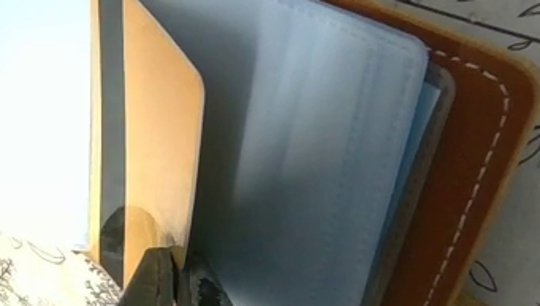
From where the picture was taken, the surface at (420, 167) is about 0.112 meters away.
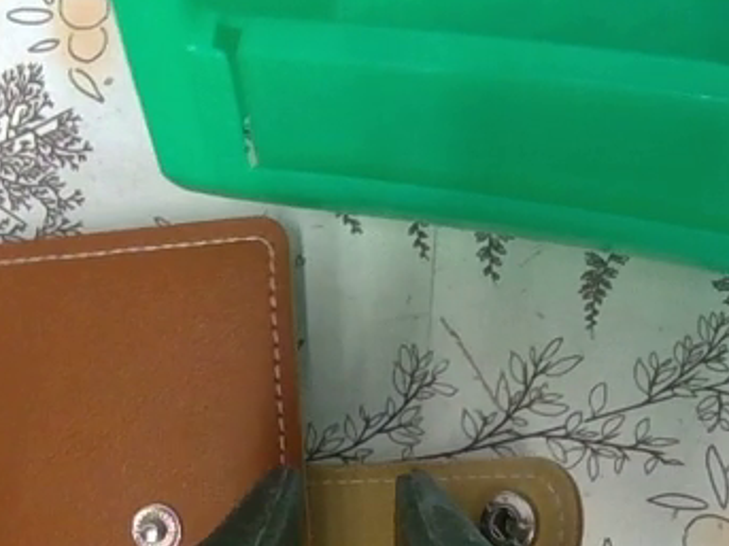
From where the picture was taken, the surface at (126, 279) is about 0.156 meters away.
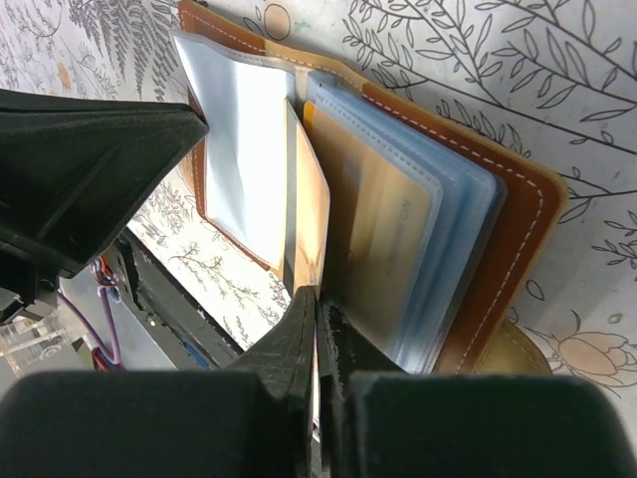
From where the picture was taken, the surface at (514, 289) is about 0.109 meters away.
